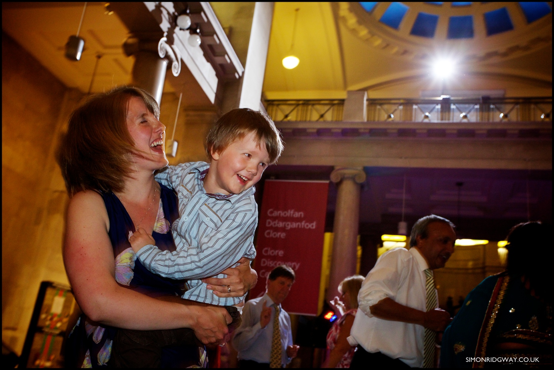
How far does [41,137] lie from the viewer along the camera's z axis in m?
10.4

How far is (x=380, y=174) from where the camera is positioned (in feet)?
38.2

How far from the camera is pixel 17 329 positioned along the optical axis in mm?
9531

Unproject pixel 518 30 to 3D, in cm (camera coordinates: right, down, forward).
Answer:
(810, -517, 1431)

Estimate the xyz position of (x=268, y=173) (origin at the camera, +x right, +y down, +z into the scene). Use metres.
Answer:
(-0.25, -0.34, 12.33)

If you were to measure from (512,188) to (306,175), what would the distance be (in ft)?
20.6

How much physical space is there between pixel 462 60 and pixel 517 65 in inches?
71.6

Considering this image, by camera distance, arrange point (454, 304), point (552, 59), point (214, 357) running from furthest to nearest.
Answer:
point (454, 304) > point (552, 59) > point (214, 357)

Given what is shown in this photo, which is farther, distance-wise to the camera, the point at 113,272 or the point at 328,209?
the point at 328,209

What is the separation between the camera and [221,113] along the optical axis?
90.3 inches

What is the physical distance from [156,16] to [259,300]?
13.6 feet

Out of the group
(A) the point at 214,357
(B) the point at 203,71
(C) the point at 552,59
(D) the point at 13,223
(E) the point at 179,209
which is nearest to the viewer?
(E) the point at 179,209

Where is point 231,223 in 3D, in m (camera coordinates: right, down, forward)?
(-0.18, 0.15, 1.64)

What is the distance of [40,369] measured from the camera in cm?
445

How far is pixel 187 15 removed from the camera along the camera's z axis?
6602 millimetres

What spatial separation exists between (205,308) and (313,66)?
14.8 metres

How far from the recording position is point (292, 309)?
9.08 metres

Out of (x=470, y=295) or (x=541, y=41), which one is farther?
(x=541, y=41)

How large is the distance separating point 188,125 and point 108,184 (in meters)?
7.22

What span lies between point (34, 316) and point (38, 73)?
572 cm

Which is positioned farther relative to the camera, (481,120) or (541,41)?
(541,41)

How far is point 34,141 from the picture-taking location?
33.2ft

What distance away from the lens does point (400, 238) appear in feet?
51.0
